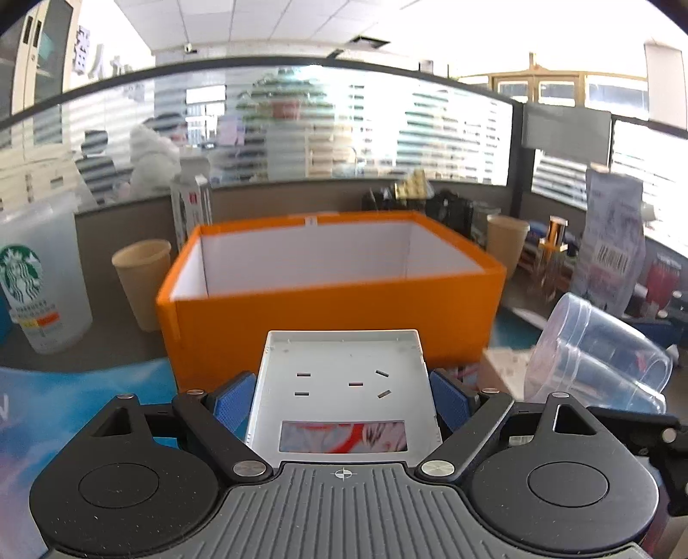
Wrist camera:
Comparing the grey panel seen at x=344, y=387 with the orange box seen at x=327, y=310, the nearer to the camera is the grey panel.
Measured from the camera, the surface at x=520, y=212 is 0.686 m away.
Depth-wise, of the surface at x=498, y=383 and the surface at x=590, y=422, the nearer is the surface at x=590, y=422.
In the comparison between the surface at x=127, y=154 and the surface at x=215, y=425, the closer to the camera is the surface at x=215, y=425.
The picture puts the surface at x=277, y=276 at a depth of 0.412 m.
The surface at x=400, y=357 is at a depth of 0.159 m.
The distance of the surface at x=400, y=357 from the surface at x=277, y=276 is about 0.284 m.
